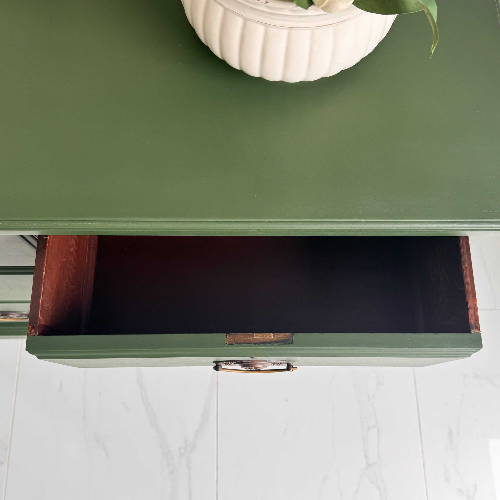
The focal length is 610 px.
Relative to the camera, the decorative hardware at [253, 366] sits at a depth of 68.9 cm.
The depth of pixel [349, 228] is 56.9 cm.
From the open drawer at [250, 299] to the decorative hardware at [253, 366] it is 10.0 cm.
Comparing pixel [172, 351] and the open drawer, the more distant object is the open drawer.
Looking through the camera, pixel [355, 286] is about 77.1 cm away.
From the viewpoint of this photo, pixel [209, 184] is 57.4 cm away.
